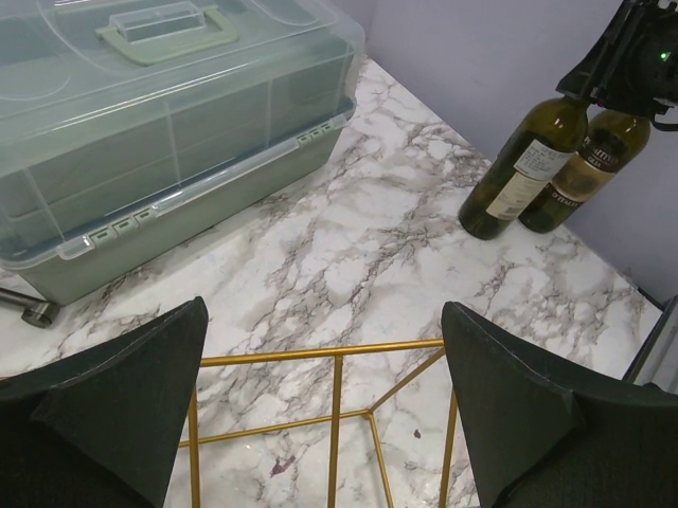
Prompt: Determine the left-right offset of the wine bottle at (552,131) from the fingertips. Measure in millimetres. Use signs: + is right.
Response: +249

Prompt: my fingertips and the box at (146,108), less than 200 mm apart?
Response: No

Prompt: How far forward along the approach axis does the wine bottle at (552,131) sit relative to the gripper's fingertips in millimetres?
Response: 336

